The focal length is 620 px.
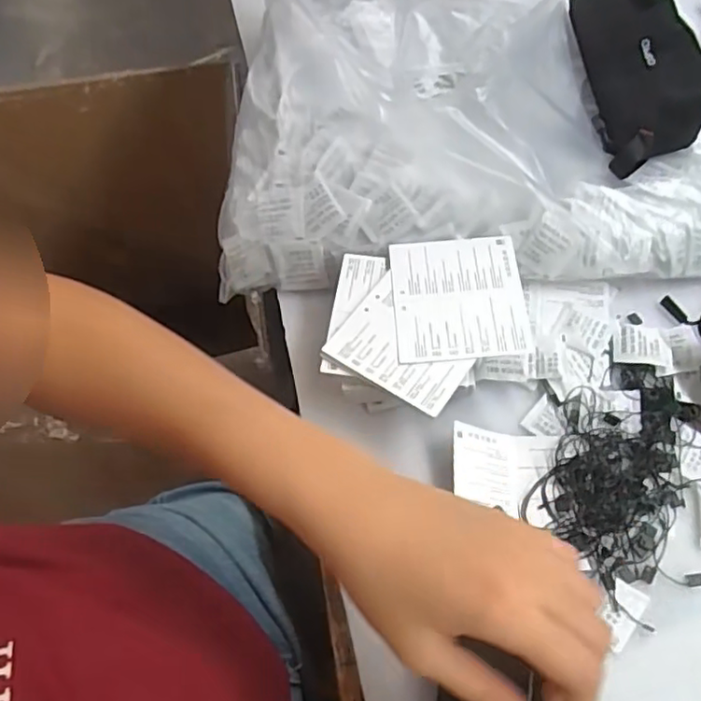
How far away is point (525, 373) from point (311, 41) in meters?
0.335

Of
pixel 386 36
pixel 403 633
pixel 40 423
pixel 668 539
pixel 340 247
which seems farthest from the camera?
pixel 40 423

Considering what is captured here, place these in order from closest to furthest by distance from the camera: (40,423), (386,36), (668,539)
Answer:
(668,539)
(386,36)
(40,423)

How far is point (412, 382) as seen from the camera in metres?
0.397

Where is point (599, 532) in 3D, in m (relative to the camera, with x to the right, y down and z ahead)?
(0.157, 0.115, 0.377)

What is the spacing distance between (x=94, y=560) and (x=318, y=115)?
348 mm

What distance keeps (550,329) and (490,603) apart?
0.885ft

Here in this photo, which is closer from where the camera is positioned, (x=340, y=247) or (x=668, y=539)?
(x=668, y=539)

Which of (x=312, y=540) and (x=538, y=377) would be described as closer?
(x=312, y=540)

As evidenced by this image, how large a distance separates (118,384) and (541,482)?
0.866 ft

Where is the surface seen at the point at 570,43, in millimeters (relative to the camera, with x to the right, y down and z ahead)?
(205, -285, 574)

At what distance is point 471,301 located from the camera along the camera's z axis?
16.79 inches

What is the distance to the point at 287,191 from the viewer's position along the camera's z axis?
0.482 m

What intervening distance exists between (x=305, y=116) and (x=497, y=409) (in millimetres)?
272

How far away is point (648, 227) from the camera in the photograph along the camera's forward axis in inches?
18.13

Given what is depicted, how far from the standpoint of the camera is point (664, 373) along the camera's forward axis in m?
0.435

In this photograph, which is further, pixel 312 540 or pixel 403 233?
pixel 403 233

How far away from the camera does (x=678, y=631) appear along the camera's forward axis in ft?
1.160

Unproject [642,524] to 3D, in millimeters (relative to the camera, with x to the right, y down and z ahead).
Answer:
(187, 111, 379)

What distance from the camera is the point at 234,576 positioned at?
416mm

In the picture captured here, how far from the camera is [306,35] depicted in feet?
1.788

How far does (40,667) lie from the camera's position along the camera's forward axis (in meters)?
0.257

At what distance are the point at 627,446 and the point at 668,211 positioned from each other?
194 millimetres
